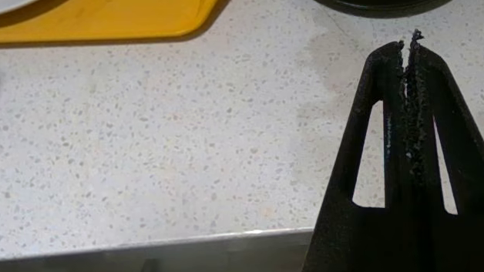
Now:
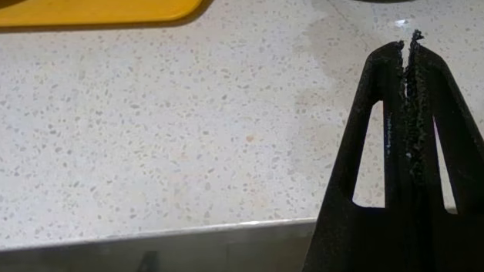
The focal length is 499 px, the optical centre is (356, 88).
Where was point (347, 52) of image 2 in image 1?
[347, 67]
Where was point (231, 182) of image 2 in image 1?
[236, 192]
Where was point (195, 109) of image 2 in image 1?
[201, 122]
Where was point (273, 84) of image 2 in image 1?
[276, 98]
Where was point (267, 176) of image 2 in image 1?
[271, 186]
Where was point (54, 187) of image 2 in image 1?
[67, 197]
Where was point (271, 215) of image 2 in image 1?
[274, 224]
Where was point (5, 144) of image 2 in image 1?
[20, 156]
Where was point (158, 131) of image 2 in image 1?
[166, 143]
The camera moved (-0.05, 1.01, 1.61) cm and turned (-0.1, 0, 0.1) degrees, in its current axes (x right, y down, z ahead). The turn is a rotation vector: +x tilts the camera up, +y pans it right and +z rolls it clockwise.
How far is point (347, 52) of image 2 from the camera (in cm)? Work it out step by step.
Same point in image 1: (347, 67)
Lens distortion: small
With the camera's turn undone = (347, 67) rotated by (0.1, 0, -0.1) degrees = (347, 66)
Disparity in y = 66 - 52 = 14 px
Pixels from centre = 66 - 88 = -22 px
Depth = (focal length × move down - pixels from centre × move ahead) / disparity = (499 × 1.01 - (-22) × 1.61) / 14 = (503.99 - (-35.42)) / 14 = 539.41 / 14 = 38.5 cm
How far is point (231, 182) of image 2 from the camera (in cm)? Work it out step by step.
Same point in image 1: (236, 192)
Lens distortion: small
With the camera's turn undone = (236, 192) rotated by (0.1, 0, -0.1) degrees = (236, 191)
Disparity in y = 191 - 182 = 9 px, too small to triangulate
Estimated depth ≈ 33.1 cm
